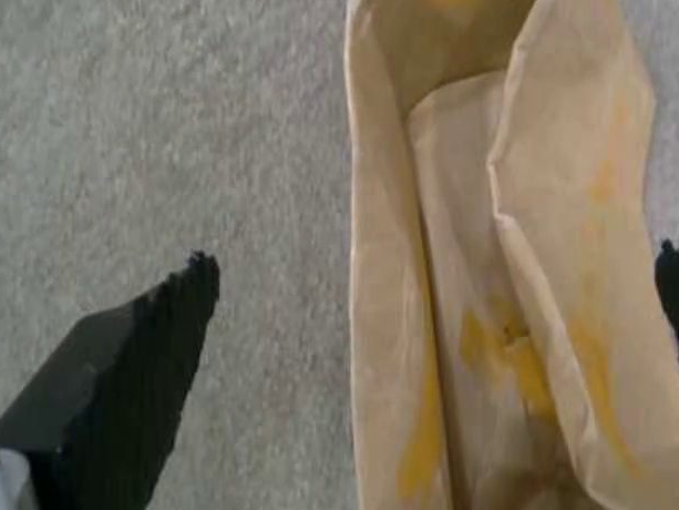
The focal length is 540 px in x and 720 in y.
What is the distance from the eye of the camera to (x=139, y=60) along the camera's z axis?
0.222 metres

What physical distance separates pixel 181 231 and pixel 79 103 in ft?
0.198

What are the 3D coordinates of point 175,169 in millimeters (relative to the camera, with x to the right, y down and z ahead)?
(-61, -25, 213)

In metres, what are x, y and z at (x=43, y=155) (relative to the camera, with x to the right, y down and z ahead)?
(-0.116, -0.030, 0.228)

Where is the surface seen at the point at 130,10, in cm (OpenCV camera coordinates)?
(-8.2, -7.3, 22.6)

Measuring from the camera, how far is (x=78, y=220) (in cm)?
22.1

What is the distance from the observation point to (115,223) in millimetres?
217

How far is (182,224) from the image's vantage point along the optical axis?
0.690 ft

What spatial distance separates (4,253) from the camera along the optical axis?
0.745ft

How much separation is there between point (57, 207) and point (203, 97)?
0.220ft

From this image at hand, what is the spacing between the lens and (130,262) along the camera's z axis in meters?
0.214

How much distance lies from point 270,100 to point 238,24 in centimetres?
2.7

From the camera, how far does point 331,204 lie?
0.197 m

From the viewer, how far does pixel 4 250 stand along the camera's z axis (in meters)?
0.227

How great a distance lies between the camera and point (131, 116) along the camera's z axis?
22.0 centimetres
